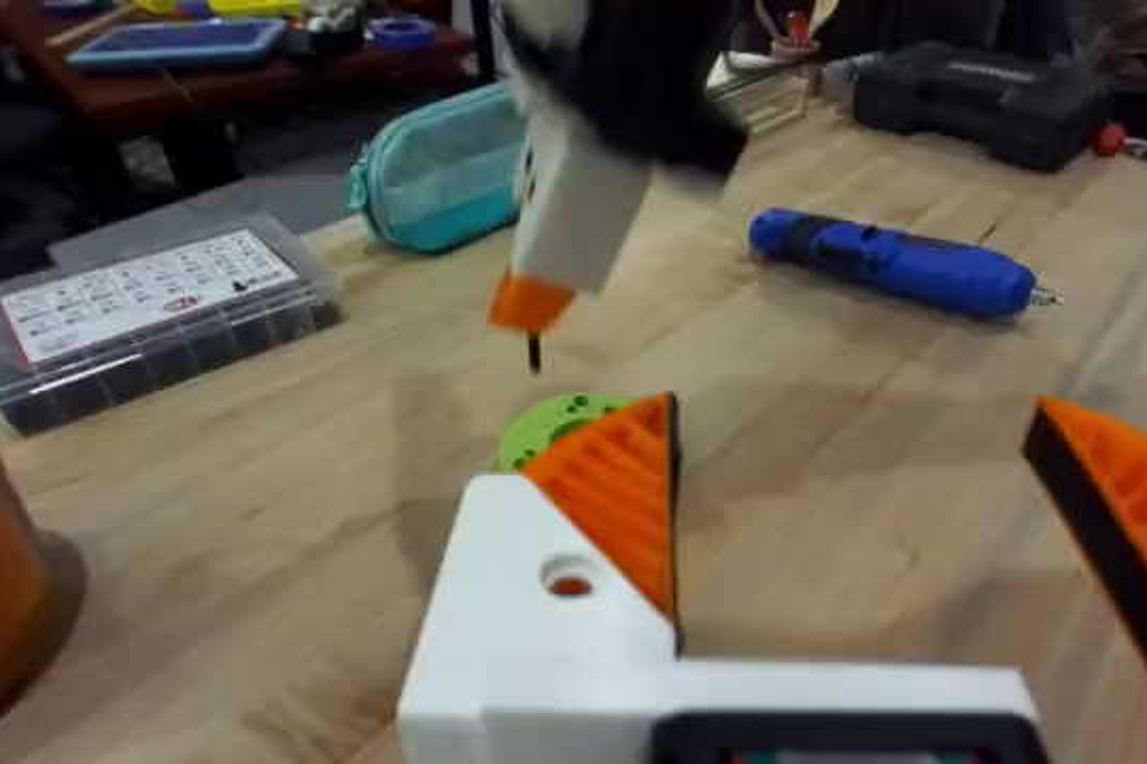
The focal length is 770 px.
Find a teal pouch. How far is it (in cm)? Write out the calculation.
Position in the image: (440, 170)
Endpoints: (416, 111), (468, 241)
Apparent size = √((468 - 416)² + (241 - 111)²) = 140 px
Physical size ≈ 10.2 cm
Depth = focal length × physical size / apparent size = 770 × 10.2 / 140 = 56.1 cm
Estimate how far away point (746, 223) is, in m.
0.662
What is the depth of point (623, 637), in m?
0.133
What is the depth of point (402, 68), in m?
1.469
